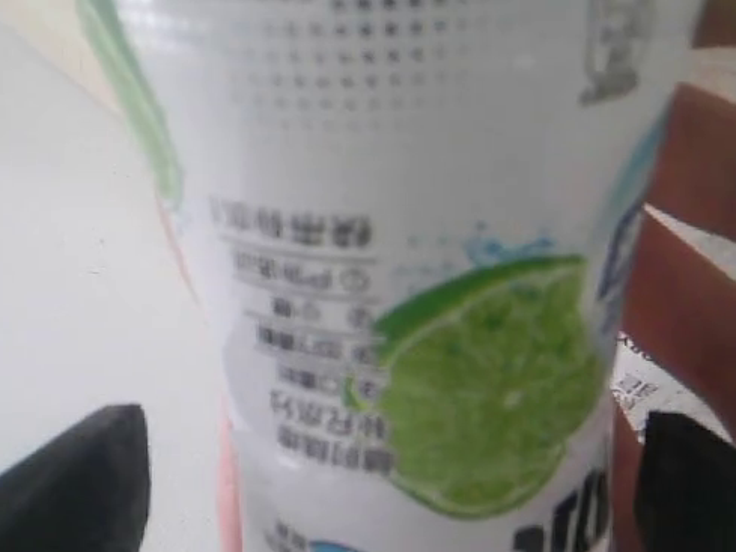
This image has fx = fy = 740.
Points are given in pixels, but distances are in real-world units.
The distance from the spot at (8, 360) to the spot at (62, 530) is 40.6 cm.
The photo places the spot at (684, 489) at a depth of 10.3 cm.
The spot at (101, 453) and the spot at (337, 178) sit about 6.1 cm from each other.
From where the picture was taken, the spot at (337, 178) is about 6.3 cm away.
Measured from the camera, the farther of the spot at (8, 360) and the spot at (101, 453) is the spot at (8, 360).
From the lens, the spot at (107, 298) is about 48.5 cm away.
